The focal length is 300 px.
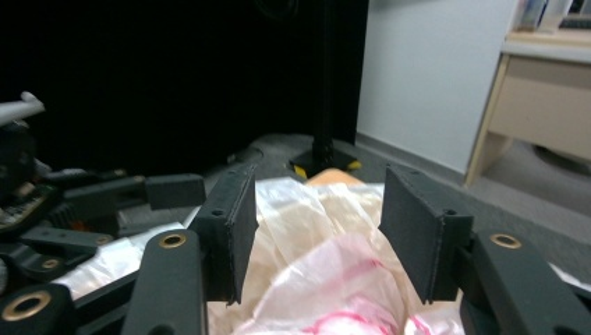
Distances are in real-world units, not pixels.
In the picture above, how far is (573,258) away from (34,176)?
1.580 meters

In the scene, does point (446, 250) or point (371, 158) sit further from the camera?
point (371, 158)

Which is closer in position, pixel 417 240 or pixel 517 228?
pixel 417 240

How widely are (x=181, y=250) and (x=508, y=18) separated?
4.803 ft

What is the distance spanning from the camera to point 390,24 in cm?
147.2

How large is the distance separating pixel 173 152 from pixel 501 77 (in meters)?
1.436

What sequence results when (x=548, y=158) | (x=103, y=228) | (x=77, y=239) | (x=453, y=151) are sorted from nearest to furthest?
(x=77, y=239)
(x=103, y=228)
(x=453, y=151)
(x=548, y=158)

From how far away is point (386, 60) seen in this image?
61.75 inches

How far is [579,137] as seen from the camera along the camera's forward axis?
3.689 feet

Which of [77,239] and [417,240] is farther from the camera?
[77,239]

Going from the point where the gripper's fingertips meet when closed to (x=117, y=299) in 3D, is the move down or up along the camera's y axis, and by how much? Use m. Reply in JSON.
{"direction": "down", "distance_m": 0.020}

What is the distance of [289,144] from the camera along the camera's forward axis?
6.174ft

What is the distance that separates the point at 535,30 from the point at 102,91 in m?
1.647

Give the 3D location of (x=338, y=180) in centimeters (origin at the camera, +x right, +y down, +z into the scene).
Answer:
(9.7, 2.8, 66.9)

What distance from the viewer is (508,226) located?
128.3 cm

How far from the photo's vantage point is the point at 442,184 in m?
1.541

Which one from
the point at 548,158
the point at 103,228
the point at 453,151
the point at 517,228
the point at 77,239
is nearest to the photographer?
the point at 77,239

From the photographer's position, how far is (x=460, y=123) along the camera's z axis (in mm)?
1418

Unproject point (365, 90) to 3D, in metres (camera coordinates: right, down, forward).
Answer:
(0.415, -0.450, 1.745)

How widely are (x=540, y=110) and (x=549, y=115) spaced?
35 millimetres

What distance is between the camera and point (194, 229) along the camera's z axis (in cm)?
7.3

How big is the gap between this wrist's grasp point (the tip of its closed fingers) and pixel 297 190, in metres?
0.029

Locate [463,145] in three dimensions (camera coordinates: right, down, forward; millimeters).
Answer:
(818, -107, 1453)

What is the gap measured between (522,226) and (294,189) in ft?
4.966

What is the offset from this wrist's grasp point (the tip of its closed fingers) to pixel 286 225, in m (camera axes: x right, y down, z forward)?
(-0.012, 0.017, 0.022)

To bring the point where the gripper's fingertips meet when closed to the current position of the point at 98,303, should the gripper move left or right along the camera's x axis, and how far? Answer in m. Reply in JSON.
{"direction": "left", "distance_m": 0.050}

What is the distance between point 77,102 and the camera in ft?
3.345
